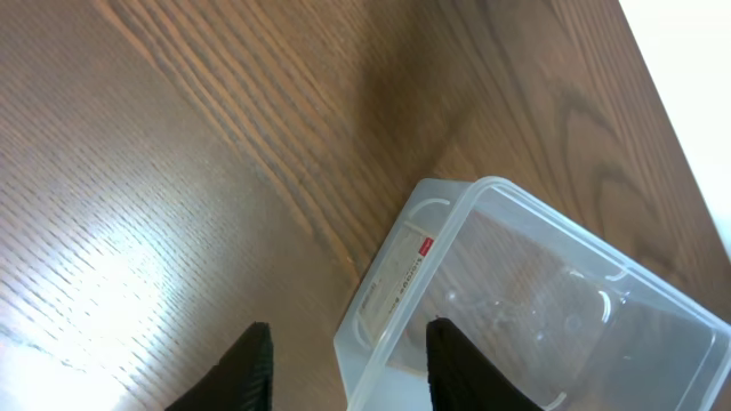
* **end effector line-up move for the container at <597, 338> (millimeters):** right by 256 / down by 240
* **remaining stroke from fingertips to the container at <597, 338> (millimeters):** 232
